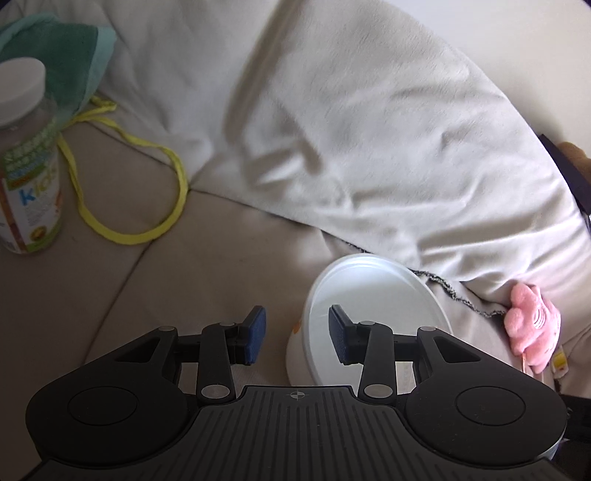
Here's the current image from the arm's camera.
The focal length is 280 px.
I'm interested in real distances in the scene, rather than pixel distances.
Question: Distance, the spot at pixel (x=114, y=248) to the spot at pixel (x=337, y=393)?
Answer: 24.8 centimeters

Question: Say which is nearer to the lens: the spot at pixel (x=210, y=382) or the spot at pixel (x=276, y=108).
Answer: the spot at pixel (x=210, y=382)

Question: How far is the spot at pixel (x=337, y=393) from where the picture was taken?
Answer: 6.1 centimeters

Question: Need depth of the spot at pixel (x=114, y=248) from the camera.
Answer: 22.4 centimeters

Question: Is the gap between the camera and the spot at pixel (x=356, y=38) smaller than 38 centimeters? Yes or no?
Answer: yes

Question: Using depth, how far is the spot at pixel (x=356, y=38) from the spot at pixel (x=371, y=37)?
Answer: 1.7 centimeters

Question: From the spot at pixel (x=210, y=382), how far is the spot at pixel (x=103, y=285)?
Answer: 20.3 centimeters

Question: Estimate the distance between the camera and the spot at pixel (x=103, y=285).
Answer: 20.2 centimeters

